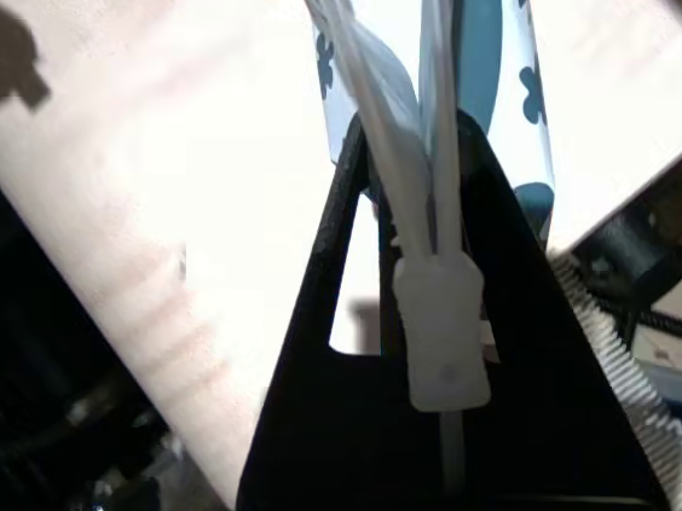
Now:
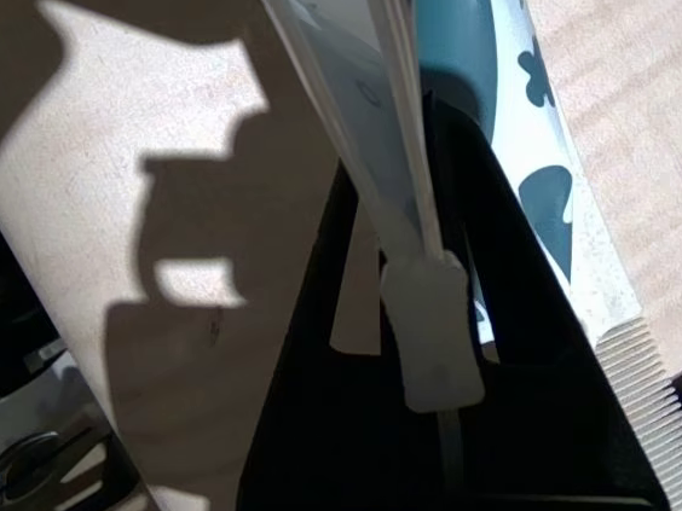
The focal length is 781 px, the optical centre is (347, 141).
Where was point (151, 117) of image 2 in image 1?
[116, 117]
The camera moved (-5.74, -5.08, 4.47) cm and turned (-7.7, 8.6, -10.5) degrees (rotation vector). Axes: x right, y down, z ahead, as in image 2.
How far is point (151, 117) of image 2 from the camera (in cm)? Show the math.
Same point in image 1: (116, 117)
Lens distortion: small
Without the rotation = (116, 117) rotated by (7.7, -8.6, 10.5) degrees = (-4, -50)
Shift in y = -50 - 117 = -167 px
Pixels from centre = -50 - 141 = -191 px
Depth = (focal length * move down - pixels from centre * move ahead) / shift = (781 * (-5.08) - (-191) * 4.47) / (-167) = (-3967.48 - (-853.77)) / (-167) = -3113.71 / (-167) = 18.6 cm
